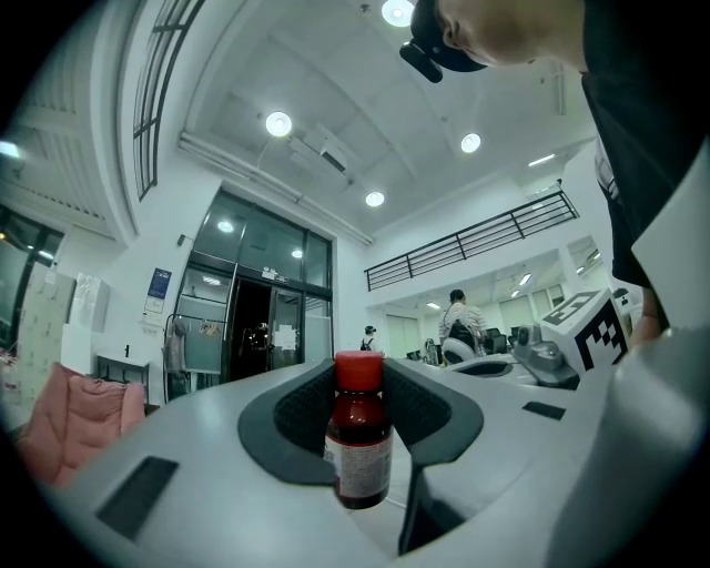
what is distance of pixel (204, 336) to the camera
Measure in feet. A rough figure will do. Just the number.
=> 7
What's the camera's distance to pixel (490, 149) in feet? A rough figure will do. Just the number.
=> 11
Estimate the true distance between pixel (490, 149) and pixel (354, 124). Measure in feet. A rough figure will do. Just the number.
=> 13
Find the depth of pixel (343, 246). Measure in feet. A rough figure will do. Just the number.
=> 18
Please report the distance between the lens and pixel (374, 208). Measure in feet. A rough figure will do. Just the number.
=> 19
